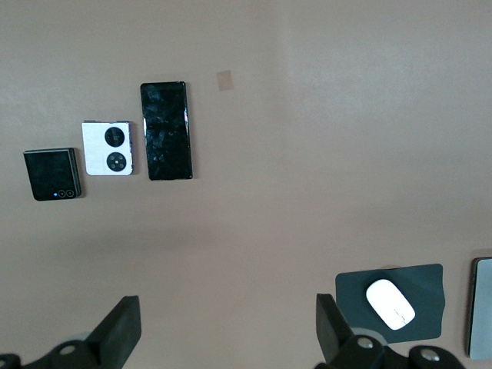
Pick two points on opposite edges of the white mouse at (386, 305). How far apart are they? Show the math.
Real span ≈ 5.7 cm
Edge pixels: (377, 313), (401, 294)
Apparent span = √((401 - 377)² + (313 - 294)²) = 31 px
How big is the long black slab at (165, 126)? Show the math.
Real span ≈ 15.6 cm
Edge pixels: (162, 82), (170, 180)
Apparent span = √((170 - 162)² + (180 - 82)²) = 98 px
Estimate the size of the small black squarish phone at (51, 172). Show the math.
Real span ≈ 8.3 cm
Edge pixels: (49, 149), (55, 199)
Apparent span = √((55 - 49)² + (199 - 149)²) = 50 px
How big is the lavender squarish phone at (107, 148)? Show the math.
Real span ≈ 8.5 cm
Edge pixels: (105, 122), (110, 175)
Apparent span = √((110 - 105)² + (175 - 122)²) = 53 px
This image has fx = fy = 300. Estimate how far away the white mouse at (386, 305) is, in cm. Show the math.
Depth = focal length × real span / apparent span = 300 × 5.7 / 31 = 55.2 cm
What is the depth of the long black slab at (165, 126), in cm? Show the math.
Depth = focal length × real span / apparent span = 300 × 15.6 / 98 = 47.8 cm
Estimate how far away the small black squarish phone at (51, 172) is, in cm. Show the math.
Depth = focal length × real span / apparent span = 300 × 8.3 / 50 = 49.8 cm
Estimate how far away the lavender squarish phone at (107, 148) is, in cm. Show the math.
Depth = focal length × real span / apparent span = 300 × 8.5 / 53 = 48.1 cm
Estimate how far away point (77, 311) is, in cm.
54.3
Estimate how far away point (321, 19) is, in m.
0.464
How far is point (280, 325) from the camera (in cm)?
56.5
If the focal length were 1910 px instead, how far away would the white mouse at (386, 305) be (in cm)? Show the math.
Depth = focal length × real span / apparent span = 1910 × 5.7 / 31 = 351.2 cm
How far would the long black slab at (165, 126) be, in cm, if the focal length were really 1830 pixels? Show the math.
Depth = focal length × real span / apparent span = 1830 × 15.6 / 98 = 291.3 cm
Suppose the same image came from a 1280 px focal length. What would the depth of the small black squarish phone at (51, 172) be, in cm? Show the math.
Depth = focal length × real span / apparent span = 1280 × 8.3 / 50 = 212.5 cm
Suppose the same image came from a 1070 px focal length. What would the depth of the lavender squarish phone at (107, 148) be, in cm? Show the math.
Depth = focal length × real span / apparent span = 1070 × 8.5 / 53 = 171.6 cm
